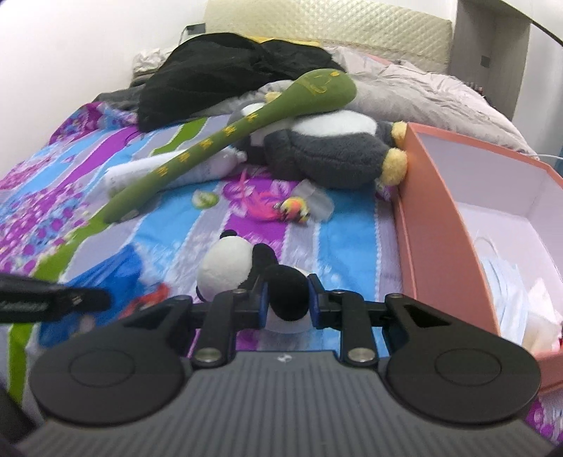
Where along the depth axis is pixel (331,187), counting from the camera?
(A) 35.9 cm (B) 19.0 cm (C) 67.6 cm (D) 10.1 cm
(A) 35.9 cm
How much distance separates the camera from pixel (446,231)?
(A) 32.4 cm (B) 17.3 cm
(B) 17.3 cm
how far pixel (494,251) from pixel (327,203)
(A) 26.0 cm (B) 41.8 cm (C) 10.1 cm (D) 16.2 cm
(A) 26.0 cm
What is the distance between pixel (446,231) and pixel (453,194), measured point to point?
(A) 13.2 cm (B) 25.5 cm
(B) 25.5 cm
From where the camera sits, does pixel (181,288) lie nearer than pixel (137,59)?
(A) No (B) Yes
(B) Yes
How far off is pixel (331,187) from pixel (137,59)?
(A) 52.2 cm (B) 356.5 cm (C) 187.8 cm (D) 99.0 cm
(C) 187.8 cm
Depth estimate for pixel (494,251), please.
(A) 53.4 cm (B) 99.8 cm (C) 15.3 cm (D) 28.6 cm
(D) 28.6 cm
